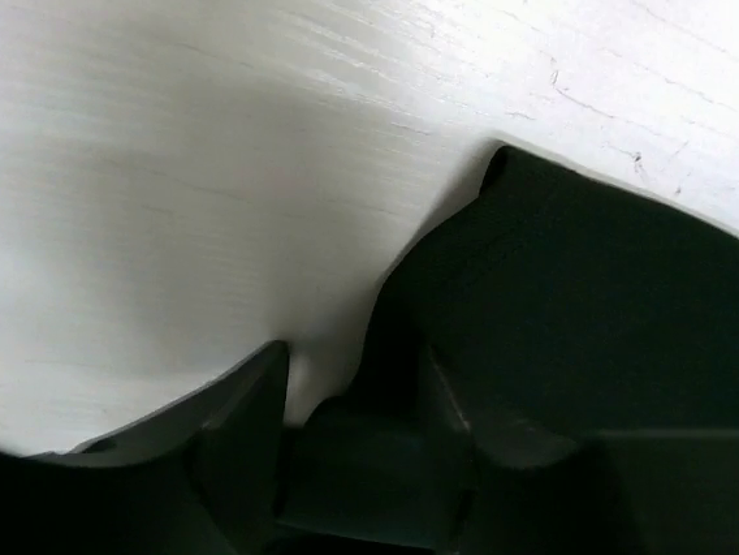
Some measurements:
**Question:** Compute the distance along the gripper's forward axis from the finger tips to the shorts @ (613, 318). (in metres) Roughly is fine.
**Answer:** Roughly 0.01 m ahead of the tips.

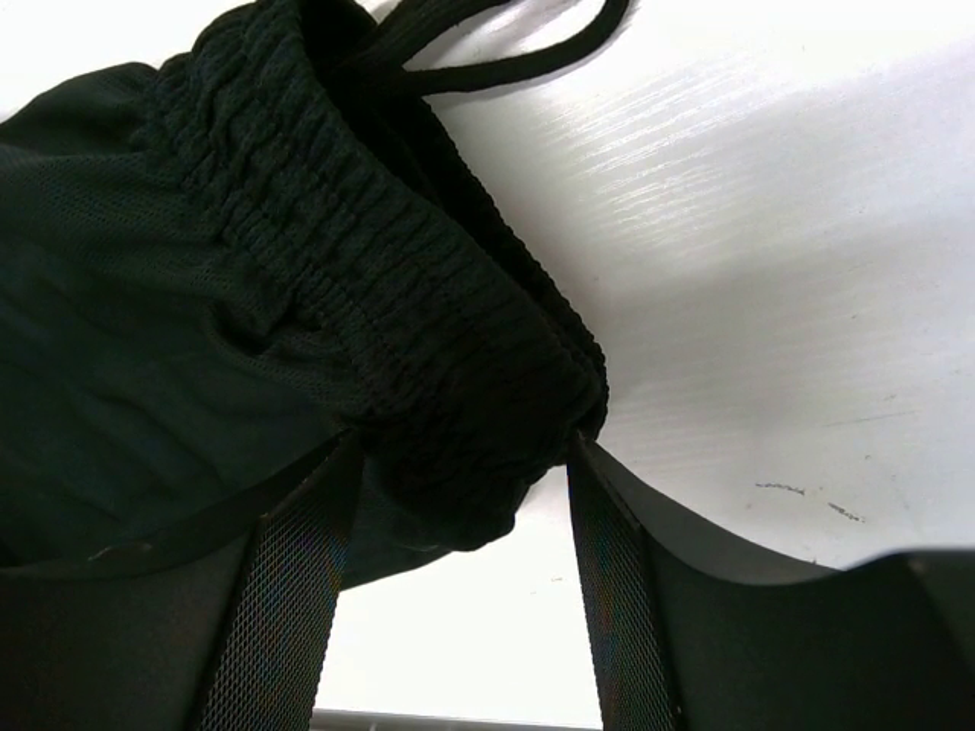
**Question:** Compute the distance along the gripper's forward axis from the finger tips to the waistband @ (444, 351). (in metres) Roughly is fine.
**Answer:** Roughly 0.01 m ahead of the tips.

